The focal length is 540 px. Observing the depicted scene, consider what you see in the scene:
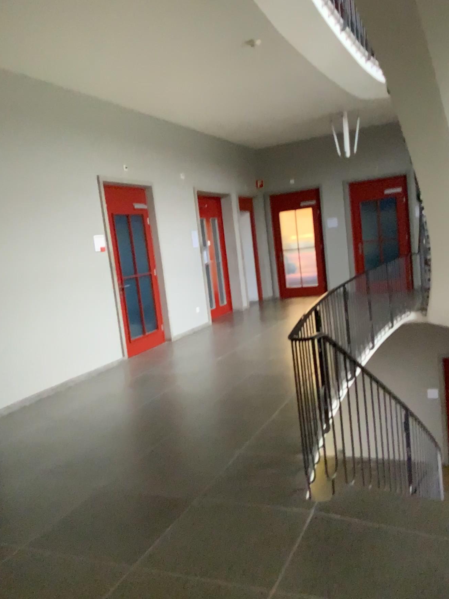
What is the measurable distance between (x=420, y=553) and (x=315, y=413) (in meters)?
1.33

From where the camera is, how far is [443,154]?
434 centimetres

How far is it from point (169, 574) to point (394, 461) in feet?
7.50

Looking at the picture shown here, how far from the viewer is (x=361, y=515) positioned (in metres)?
2.72

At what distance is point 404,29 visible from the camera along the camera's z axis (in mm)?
3449

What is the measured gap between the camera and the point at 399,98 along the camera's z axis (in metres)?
4.10

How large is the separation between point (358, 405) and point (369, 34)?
2462 millimetres

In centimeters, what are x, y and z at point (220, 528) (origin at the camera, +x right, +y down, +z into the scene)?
(-2, 116, 273)

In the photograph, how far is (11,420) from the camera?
4984 millimetres

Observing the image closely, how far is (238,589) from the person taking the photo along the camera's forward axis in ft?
7.28

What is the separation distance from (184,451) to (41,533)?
1.20 m

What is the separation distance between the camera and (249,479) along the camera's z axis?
10.8 ft

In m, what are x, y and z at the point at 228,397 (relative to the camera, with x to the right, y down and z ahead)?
(0.04, 0.91, 4.98)

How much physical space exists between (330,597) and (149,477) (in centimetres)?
162

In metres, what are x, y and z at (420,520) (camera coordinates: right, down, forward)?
(0.95, 1.07, 2.60)

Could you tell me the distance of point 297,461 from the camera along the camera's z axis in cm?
349

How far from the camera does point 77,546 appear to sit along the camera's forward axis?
106 inches
